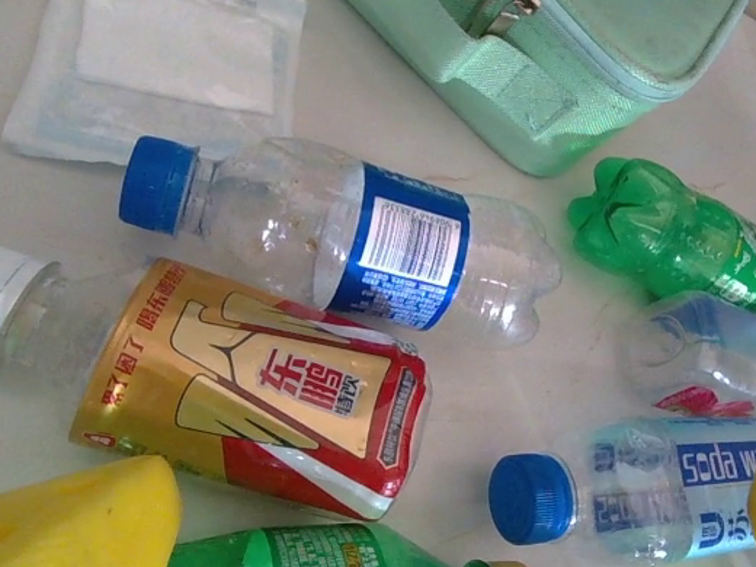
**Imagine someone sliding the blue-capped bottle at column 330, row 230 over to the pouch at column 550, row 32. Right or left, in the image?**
right

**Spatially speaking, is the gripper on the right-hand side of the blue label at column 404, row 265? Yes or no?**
yes

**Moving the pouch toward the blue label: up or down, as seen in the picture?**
down

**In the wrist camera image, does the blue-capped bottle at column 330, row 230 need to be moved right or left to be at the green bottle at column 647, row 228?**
right

